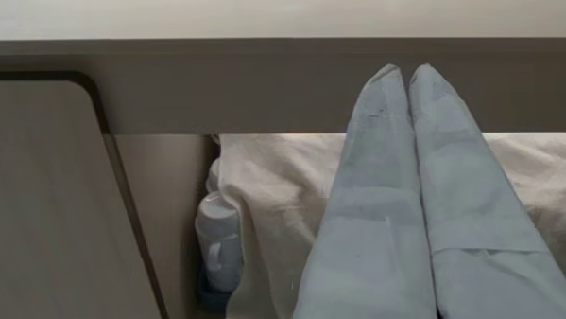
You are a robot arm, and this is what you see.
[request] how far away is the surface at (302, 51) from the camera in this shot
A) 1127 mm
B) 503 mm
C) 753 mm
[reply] B
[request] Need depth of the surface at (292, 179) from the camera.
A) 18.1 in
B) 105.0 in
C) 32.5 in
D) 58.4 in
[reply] C
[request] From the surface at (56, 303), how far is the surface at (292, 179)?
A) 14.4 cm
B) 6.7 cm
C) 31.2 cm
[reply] C
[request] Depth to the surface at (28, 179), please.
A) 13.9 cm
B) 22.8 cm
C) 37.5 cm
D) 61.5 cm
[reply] D
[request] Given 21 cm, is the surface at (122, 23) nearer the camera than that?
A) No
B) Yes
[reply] A
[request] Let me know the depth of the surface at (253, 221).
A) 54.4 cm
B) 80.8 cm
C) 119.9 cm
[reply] B
